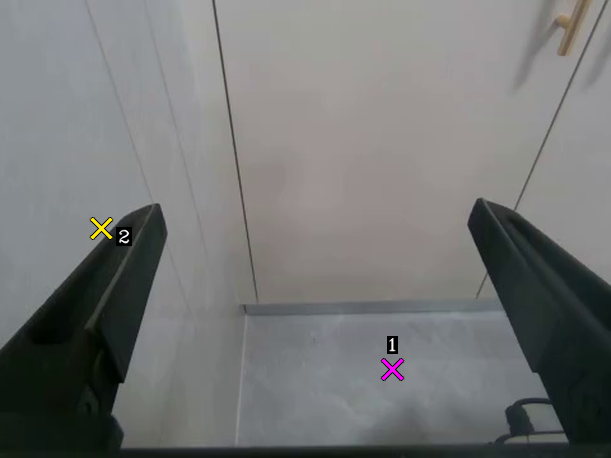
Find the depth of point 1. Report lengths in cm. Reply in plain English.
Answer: Point 1 appears at a camera distance of 75.8 cm.
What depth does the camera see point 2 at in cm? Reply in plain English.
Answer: The camera sees point 2 at a depth of 22.7 cm.
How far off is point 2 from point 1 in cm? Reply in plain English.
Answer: Straight-line distance, point 1 to point 2: 64.9 cm.
